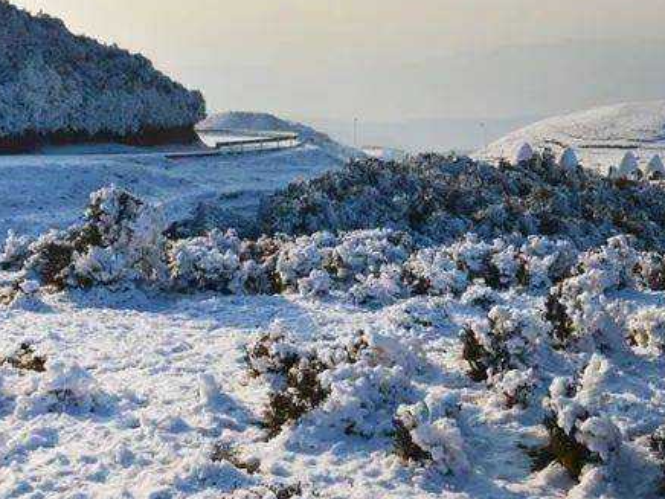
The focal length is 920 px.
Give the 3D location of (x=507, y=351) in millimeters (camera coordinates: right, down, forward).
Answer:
(1940, 1124, 10206)

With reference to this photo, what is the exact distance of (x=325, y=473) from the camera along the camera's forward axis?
840cm

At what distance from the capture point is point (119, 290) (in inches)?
617

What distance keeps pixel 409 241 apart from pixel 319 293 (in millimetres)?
4614

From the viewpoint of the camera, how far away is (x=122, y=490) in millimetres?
8115

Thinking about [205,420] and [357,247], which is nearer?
[205,420]

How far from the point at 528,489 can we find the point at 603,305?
155 inches

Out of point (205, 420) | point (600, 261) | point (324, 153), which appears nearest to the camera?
point (205, 420)

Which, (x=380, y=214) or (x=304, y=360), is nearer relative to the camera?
(x=304, y=360)

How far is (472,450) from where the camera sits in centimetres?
873

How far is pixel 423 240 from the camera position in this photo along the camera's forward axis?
2413 centimetres

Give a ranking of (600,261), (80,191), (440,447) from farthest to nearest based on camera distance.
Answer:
(80,191) > (600,261) > (440,447)

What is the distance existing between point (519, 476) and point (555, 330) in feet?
12.5

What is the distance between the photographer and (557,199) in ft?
90.6

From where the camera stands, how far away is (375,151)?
66684 millimetres

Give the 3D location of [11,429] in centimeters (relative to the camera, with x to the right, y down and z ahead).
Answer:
(-319, 178, 945)

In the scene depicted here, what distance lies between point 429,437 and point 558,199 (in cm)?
2064

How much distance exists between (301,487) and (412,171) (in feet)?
78.3

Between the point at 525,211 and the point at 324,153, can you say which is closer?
the point at 525,211

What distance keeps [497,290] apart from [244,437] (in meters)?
7.62

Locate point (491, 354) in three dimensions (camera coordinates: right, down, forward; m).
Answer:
(1.80, 1.17, 10.36)

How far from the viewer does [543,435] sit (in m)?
8.95

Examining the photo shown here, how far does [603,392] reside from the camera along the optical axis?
839 centimetres
